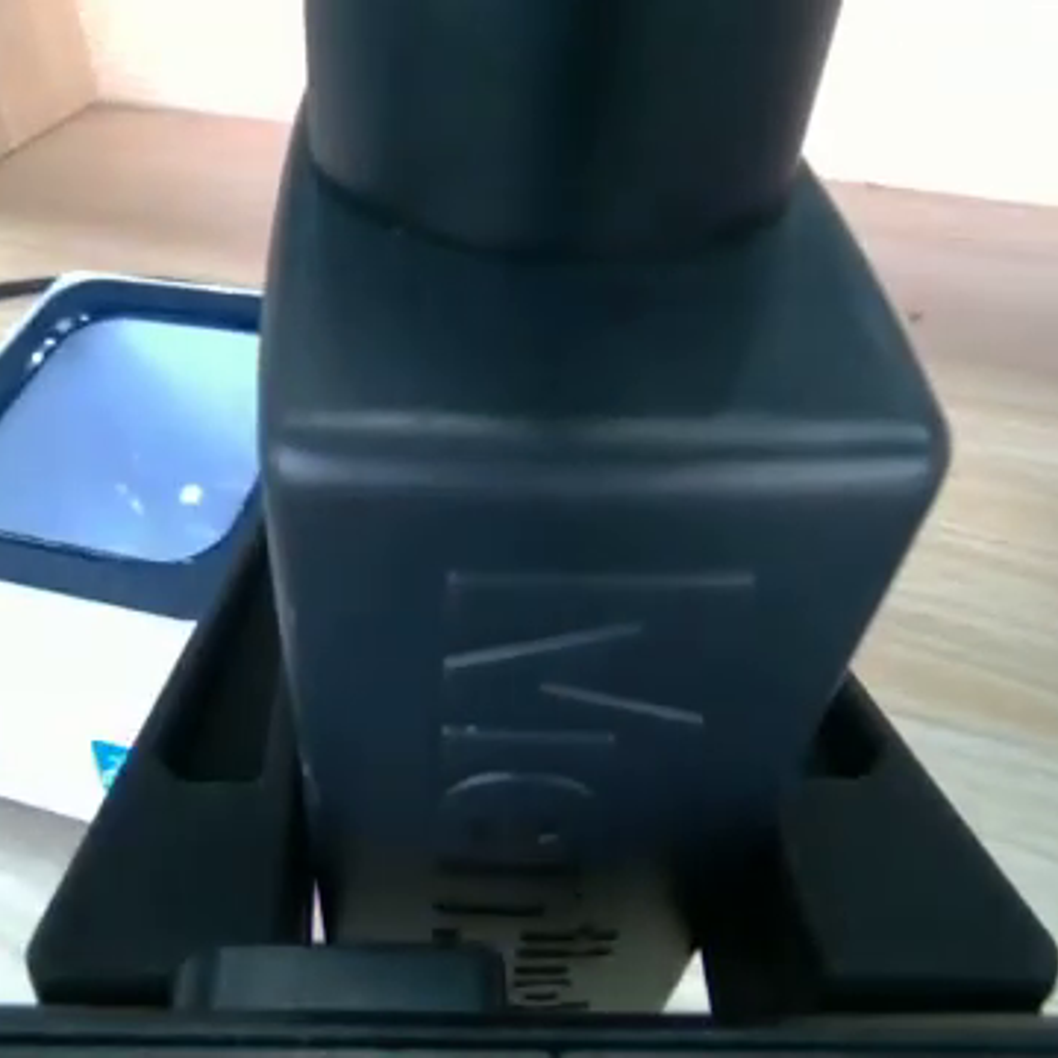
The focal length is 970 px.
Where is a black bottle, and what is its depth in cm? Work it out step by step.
Position in the image: (606, 442)
Endpoints: (265, 505), (927, 505)
Apparent span = 927 - 265 = 662 px
Actual span: about 3.7 cm
Depth = focal length * actual span / apparent span = 970 * 3.7 / 662 = 5.4 cm
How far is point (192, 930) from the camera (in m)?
0.069
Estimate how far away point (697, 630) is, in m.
0.060
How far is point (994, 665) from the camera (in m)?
0.237
